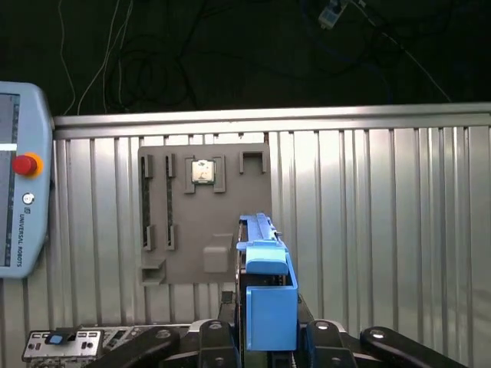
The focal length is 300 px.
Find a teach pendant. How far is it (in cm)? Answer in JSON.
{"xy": [19, 199], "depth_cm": 45.1}
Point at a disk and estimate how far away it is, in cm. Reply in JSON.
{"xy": [266, 286], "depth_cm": 12.0}
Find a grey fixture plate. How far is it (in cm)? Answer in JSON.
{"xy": [203, 215], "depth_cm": 47.8}
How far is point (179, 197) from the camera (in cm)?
47.7
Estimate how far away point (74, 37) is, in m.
1.337
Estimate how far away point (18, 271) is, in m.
0.454
